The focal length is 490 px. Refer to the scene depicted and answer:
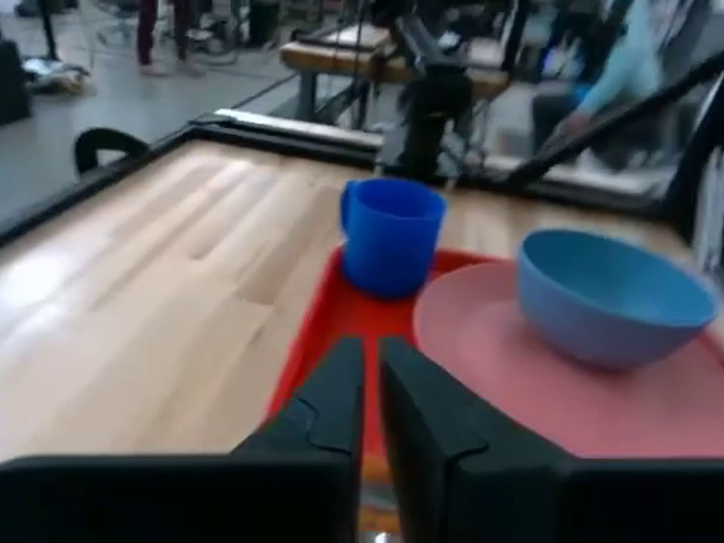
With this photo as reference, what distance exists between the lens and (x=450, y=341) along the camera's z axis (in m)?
0.41

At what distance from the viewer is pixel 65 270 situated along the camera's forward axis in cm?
45.5

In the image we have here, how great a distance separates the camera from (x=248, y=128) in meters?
0.84

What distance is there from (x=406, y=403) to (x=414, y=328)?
0.33 m

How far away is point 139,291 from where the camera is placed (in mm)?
439

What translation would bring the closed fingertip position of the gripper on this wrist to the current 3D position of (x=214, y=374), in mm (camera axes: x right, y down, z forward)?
(-115, 58, 254)

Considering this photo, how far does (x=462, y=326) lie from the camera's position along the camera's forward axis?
436 mm

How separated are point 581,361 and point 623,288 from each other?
10.7cm

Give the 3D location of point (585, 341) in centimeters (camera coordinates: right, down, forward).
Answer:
(17.0, 5.4, 38.2)

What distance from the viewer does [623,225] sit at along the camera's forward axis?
0.69 metres

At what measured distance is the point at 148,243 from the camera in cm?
51.4

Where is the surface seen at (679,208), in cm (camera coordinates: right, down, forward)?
(42.8, -8.4, 68.5)

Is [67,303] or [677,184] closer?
[67,303]

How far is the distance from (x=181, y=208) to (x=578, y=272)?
0.45 metres

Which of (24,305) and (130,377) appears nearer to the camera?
(130,377)

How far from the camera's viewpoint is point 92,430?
12.12 inches

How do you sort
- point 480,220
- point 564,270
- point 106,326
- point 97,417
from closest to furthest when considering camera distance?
point 97,417 → point 106,326 → point 564,270 → point 480,220

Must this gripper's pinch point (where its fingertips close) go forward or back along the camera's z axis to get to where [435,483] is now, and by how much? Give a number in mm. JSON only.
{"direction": "back", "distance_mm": 46}

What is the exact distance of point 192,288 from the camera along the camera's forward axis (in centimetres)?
45.4

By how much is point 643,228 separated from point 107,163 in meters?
0.74

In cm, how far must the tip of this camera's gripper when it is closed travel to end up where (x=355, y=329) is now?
31.5

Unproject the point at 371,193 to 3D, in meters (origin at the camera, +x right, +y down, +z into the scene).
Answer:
(0.009, -0.076, 0.483)

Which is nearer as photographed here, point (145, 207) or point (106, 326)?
point (106, 326)

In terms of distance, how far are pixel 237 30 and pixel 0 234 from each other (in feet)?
15.46

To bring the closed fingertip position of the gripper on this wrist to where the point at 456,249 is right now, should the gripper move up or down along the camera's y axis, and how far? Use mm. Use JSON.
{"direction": "up", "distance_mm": 45}

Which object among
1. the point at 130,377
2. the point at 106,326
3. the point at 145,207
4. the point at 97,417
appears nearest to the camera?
the point at 97,417

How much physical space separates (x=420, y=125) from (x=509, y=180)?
0.15 meters
